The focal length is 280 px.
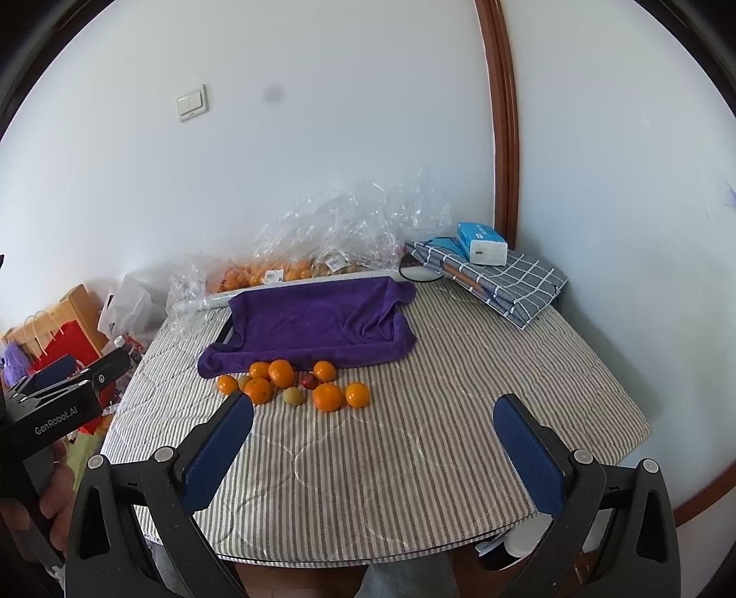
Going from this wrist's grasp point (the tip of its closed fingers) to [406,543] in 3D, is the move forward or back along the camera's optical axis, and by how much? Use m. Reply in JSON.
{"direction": "forward", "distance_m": 0.084}

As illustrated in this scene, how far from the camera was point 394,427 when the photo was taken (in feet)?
1.10

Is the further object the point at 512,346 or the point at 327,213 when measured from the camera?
the point at 327,213

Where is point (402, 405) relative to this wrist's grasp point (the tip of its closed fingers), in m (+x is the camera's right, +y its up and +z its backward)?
(0.038, -0.085, -0.232)

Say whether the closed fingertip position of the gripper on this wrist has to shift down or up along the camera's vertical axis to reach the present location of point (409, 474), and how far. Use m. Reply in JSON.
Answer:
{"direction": "down", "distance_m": 0.145}

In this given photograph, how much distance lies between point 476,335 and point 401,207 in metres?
0.28

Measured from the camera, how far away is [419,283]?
0.62 meters

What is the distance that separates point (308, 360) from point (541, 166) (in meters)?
0.68

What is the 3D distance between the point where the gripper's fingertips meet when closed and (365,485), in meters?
0.21

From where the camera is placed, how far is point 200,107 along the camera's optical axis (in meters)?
0.47

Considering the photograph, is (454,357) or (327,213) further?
(327,213)

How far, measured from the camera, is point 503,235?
756mm

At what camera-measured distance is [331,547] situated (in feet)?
0.70

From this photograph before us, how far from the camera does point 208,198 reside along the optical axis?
0.61m

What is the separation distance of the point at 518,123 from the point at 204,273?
0.88 metres

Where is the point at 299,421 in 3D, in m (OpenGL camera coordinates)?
(-0.100, -0.146, -0.353)

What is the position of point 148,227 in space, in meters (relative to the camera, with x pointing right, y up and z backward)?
(-0.663, 0.253, -0.611)

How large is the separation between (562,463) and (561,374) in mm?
385

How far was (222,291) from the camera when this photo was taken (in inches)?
24.55

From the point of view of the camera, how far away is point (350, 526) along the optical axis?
0.765 feet

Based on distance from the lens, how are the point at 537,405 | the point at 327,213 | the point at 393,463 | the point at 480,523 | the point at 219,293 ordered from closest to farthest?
1. the point at 480,523
2. the point at 393,463
3. the point at 537,405
4. the point at 219,293
5. the point at 327,213

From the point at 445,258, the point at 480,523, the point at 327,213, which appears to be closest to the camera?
the point at 480,523

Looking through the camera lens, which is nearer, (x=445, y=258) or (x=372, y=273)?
(x=445, y=258)

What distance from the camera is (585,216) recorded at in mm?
441

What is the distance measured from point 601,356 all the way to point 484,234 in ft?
1.24

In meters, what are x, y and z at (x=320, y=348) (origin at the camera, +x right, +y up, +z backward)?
(-0.079, -0.053, -0.416)

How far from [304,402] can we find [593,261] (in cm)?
60.3
